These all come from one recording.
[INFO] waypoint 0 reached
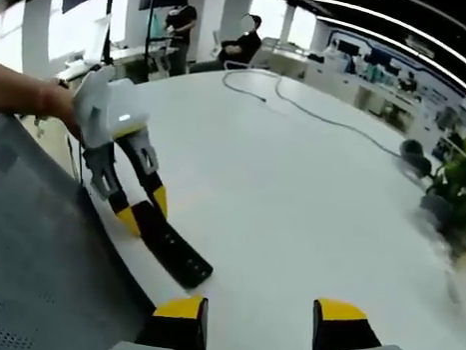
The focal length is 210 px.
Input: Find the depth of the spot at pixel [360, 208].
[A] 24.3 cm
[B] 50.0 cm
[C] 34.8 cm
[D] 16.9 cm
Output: [C] 34.8 cm
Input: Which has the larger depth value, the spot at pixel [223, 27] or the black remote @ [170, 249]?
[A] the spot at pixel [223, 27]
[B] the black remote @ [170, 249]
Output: [A] the spot at pixel [223, 27]
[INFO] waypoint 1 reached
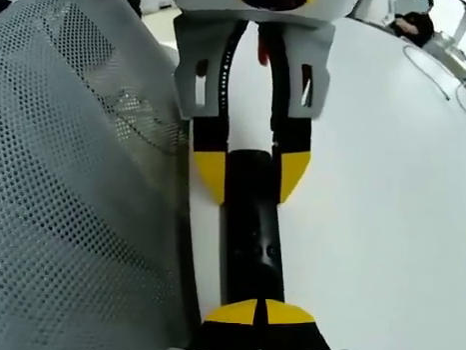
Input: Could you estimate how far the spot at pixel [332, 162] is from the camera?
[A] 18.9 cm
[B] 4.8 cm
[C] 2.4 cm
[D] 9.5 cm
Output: [A] 18.9 cm
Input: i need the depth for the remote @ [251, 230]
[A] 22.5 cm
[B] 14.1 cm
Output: [B] 14.1 cm
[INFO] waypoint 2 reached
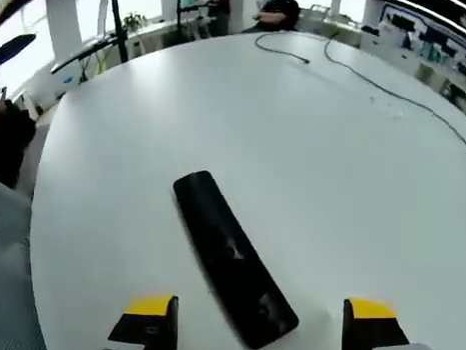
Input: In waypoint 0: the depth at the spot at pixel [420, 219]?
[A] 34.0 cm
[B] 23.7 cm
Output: [A] 34.0 cm
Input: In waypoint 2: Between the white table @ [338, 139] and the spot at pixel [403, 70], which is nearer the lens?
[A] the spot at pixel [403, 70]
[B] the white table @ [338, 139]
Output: [B] the white table @ [338, 139]
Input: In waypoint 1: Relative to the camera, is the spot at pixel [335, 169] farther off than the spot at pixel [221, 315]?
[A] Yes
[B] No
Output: [A] Yes
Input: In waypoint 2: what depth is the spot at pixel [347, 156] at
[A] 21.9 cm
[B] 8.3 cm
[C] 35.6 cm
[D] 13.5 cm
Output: [A] 21.9 cm
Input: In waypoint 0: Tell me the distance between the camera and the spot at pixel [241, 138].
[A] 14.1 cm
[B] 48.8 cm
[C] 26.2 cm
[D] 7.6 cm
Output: [B] 48.8 cm
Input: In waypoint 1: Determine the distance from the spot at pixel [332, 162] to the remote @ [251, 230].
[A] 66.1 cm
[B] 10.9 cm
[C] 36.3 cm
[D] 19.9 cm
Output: [B] 10.9 cm
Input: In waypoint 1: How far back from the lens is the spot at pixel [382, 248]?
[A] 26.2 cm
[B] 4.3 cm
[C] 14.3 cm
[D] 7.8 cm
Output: [C] 14.3 cm
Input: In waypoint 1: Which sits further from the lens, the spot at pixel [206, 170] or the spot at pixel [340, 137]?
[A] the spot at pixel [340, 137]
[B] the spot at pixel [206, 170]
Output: [A] the spot at pixel [340, 137]
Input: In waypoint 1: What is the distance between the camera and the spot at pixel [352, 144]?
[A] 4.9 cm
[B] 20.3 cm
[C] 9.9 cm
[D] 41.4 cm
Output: [B] 20.3 cm
